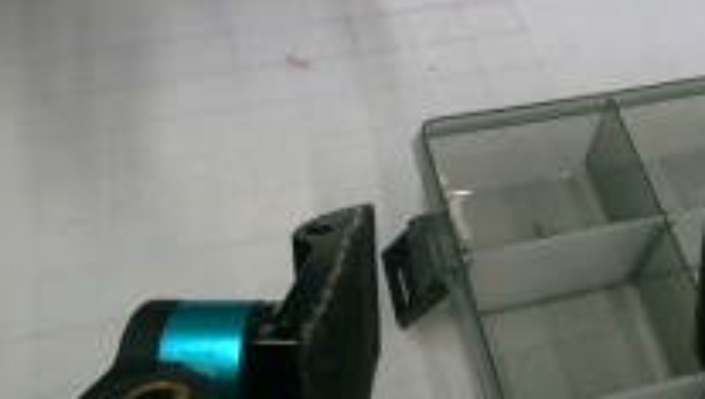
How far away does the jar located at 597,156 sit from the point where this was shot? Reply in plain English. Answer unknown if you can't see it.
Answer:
unknown
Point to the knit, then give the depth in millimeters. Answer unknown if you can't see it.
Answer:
unknown
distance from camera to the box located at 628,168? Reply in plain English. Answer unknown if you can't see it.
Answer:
Around 231 mm.
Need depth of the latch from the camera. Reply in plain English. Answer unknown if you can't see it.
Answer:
Approximately 219 mm.
